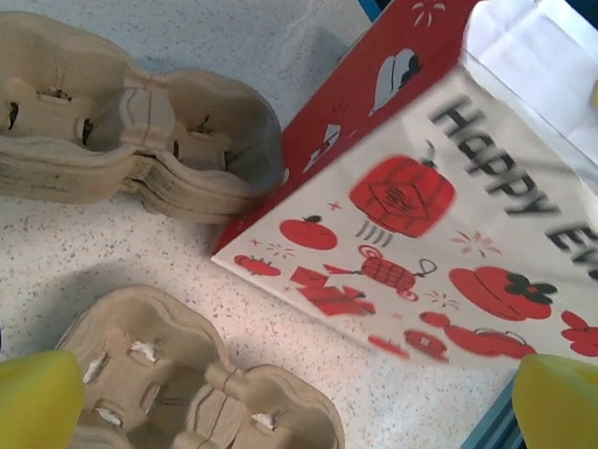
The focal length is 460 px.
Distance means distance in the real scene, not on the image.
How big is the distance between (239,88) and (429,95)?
20.3 centimetres

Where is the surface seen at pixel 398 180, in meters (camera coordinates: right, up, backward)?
(0.046, 0.021, -0.213)

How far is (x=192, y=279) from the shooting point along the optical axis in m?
0.374

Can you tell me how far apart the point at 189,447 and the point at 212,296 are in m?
0.123

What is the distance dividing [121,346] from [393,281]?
0.195 metres

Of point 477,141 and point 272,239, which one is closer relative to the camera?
point 477,141

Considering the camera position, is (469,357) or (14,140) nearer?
(14,140)

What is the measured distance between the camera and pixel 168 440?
0.288 meters

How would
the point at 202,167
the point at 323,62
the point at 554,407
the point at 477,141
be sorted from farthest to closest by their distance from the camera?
the point at 323,62, the point at 202,167, the point at 477,141, the point at 554,407

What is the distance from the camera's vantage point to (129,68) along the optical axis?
30.1 cm

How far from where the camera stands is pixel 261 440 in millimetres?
349

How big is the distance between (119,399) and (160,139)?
177 mm

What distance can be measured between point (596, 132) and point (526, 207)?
10.8 centimetres

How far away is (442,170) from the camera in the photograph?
0.647ft

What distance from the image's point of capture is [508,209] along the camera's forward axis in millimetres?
201

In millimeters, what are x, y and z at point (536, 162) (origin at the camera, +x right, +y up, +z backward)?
(92, 24, -176)

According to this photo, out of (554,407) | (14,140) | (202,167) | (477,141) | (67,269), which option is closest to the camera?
(554,407)

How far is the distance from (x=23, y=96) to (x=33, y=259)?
110mm

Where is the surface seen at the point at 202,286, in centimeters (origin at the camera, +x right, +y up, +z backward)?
(-8.0, -5.1, -37.6)

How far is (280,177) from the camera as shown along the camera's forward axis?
0.312 metres

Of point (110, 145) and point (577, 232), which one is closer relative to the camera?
point (577, 232)

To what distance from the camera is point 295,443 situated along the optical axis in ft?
1.173

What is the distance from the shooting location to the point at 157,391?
0.323 meters
